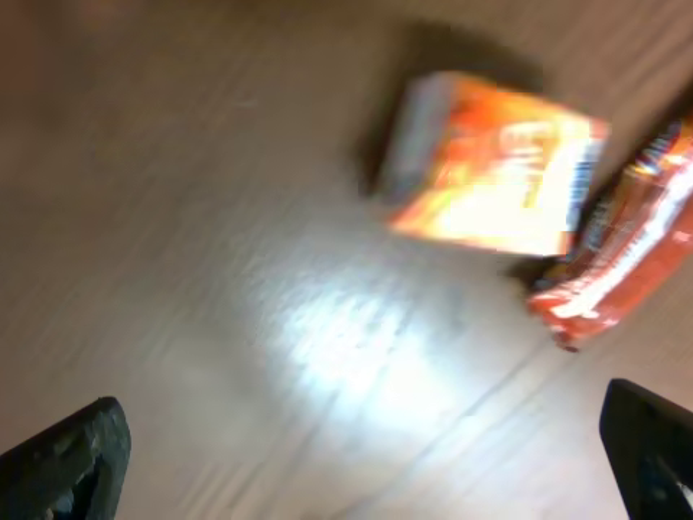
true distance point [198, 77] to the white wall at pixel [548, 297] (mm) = No white wall in this image
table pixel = [328, 332]
